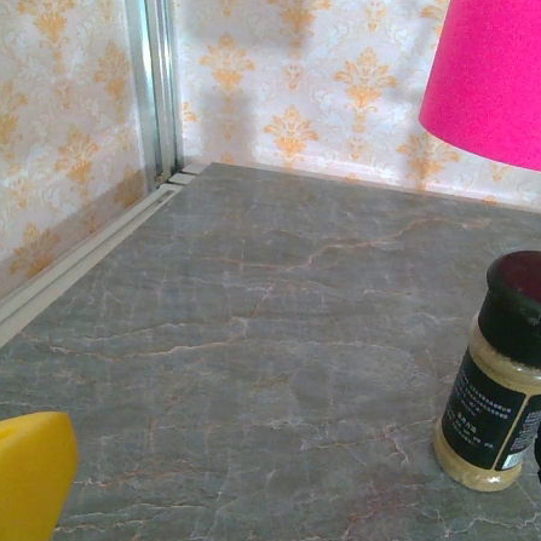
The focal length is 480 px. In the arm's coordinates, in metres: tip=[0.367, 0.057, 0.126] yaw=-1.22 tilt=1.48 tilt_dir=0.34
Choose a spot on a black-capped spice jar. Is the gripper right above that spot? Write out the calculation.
Black-capped spice jar: pixel (517, 374)
Spot straight below the gripper: below the image
Offset right in the image ≈ 0.082 m
Offset up in the image ≈ 0.065 m
Image right, in the arm's axes = (cos(yaw), sin(yaw)) = (cos(-1.22), sin(-1.22)) = (0.344, -0.939)
Image up, in the arm's axes = (-sin(yaw), cos(yaw)) = (0.939, 0.344)
Move = offset right × image right + offset up × image up = 0.082 × (0.344, -0.939) + 0.065 × (0.939, 0.344) = (0.089, -0.055) m
New position = tip + move = (0.367, 0.057) + (0.089, -0.055) = (0.456, 0.002) m
Length of the move = √(0.089² + (-0.055)²) = 0.105 m
Lined up (within 0.02 m)? 0.105 ≥ 0.02, so no
